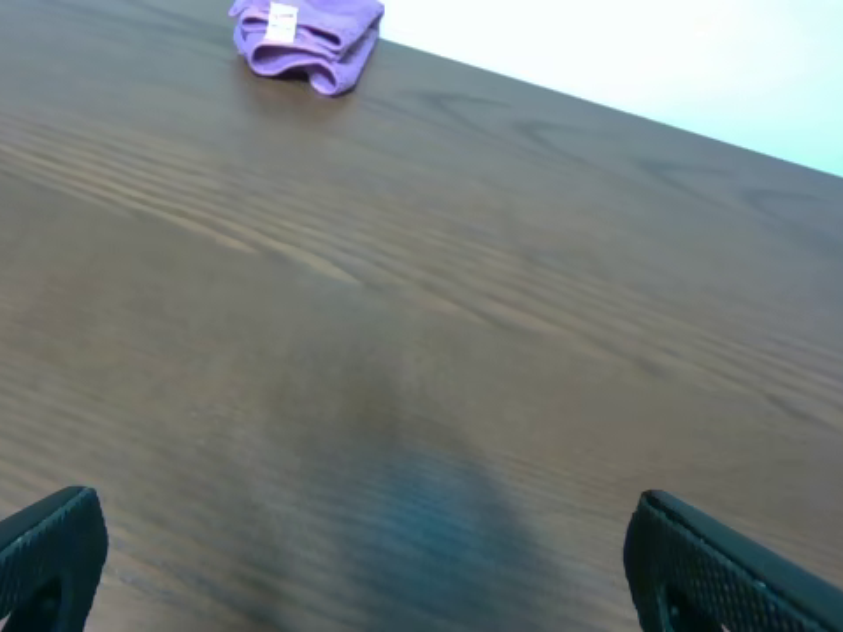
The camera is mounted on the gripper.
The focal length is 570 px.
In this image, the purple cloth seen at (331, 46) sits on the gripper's left.
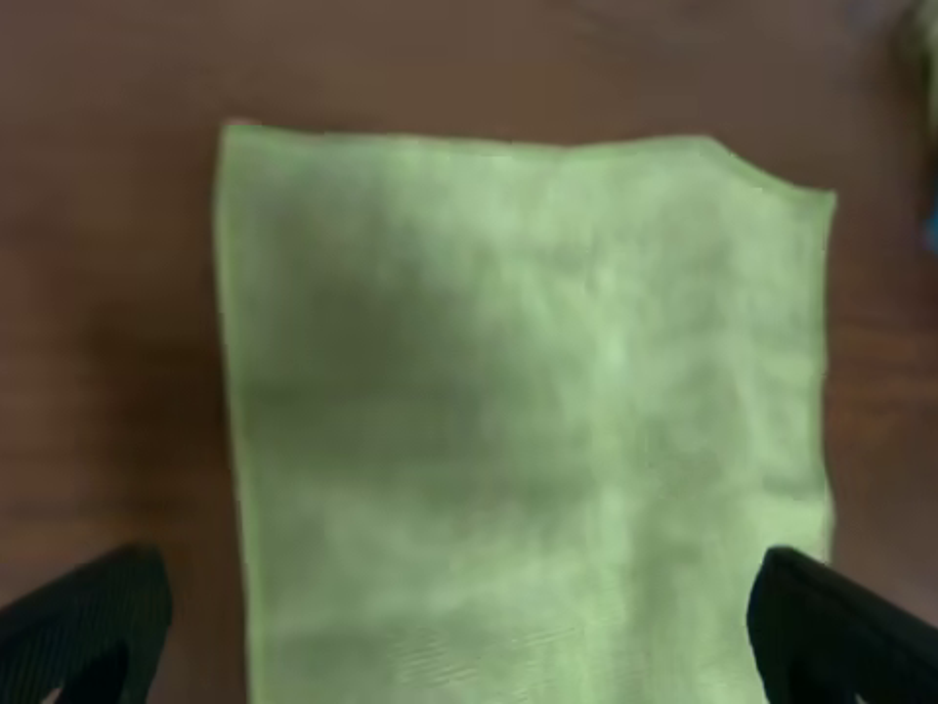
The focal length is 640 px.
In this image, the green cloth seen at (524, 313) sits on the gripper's right.
